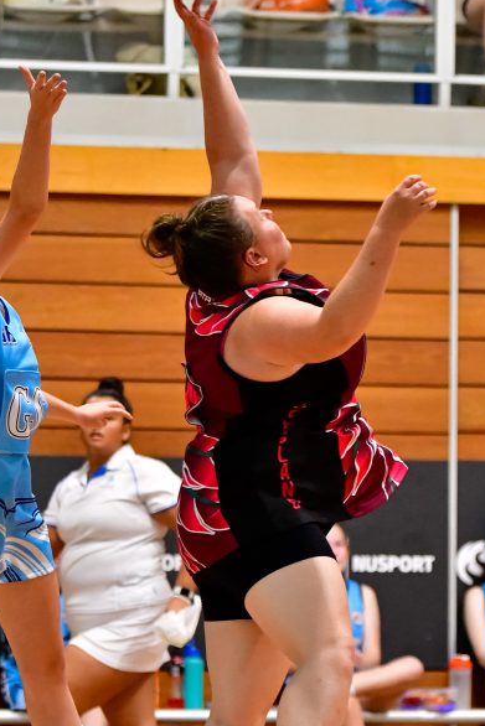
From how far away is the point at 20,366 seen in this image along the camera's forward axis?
27.7ft

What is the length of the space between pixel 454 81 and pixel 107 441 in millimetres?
3541

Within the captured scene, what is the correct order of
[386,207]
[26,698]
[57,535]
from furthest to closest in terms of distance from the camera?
[57,535], [26,698], [386,207]

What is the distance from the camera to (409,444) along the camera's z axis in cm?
1724

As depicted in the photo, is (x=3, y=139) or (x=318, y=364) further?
(x=3, y=139)

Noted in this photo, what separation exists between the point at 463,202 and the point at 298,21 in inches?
52.2

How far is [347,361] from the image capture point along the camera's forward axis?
25.0ft

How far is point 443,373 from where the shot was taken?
57.1 feet

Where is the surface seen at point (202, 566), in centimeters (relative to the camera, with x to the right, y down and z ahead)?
(-9, 48, 757)

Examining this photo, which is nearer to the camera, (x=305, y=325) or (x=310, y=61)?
(x=305, y=325)

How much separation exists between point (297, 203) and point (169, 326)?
0.95 metres

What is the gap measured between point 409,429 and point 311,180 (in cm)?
144

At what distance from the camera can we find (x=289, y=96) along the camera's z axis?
17.2m

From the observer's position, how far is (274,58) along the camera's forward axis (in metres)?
17.0

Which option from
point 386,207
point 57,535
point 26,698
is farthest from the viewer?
point 57,535

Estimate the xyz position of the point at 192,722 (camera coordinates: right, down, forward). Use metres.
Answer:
(-0.26, 1.86, 16.68)

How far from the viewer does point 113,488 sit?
49.0 ft

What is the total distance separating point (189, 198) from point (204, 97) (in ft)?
28.0

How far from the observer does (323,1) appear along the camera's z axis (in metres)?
17.1

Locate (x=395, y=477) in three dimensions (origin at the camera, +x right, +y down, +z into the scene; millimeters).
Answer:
(370, 278, 7801)

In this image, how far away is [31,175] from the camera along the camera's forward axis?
7.88 metres

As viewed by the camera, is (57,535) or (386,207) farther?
(57,535)

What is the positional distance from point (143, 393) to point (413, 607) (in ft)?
6.00
